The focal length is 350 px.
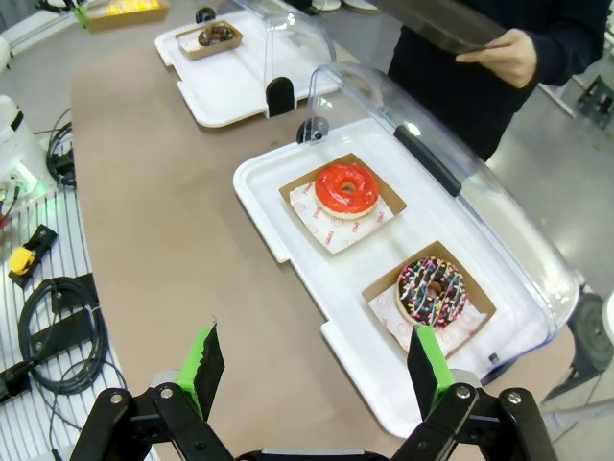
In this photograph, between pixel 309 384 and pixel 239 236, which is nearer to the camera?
pixel 309 384

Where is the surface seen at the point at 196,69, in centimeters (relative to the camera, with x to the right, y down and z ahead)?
(-25.2, -38.1, 69.5)

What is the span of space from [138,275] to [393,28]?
305.4 centimetres

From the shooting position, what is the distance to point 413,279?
1.380 ft

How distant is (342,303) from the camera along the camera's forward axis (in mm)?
439

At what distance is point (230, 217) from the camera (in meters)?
0.51

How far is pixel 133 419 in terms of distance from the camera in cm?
8.4

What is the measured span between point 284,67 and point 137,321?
482mm

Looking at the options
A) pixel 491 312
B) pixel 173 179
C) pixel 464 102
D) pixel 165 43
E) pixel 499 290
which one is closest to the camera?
pixel 491 312

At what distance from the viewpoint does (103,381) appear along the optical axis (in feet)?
1.63

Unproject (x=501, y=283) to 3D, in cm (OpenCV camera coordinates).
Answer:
(29.2, 6.9, 46.4)

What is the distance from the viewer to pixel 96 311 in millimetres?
540

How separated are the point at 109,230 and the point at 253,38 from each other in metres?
0.59

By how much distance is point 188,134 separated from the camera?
1.937 ft

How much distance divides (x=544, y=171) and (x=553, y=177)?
0.07 meters

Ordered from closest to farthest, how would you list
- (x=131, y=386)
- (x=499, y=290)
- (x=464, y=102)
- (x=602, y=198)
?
(x=131, y=386) → (x=499, y=290) → (x=464, y=102) → (x=602, y=198)

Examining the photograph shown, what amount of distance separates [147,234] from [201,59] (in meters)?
0.48

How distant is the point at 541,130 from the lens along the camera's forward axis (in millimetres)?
2085

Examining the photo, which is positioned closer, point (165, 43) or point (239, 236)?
point (239, 236)

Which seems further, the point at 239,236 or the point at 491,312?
the point at 239,236

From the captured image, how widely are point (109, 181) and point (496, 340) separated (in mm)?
652

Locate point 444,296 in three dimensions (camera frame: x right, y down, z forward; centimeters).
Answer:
(17.4, 7.3, 41.2)

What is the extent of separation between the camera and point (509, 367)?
1.317 ft
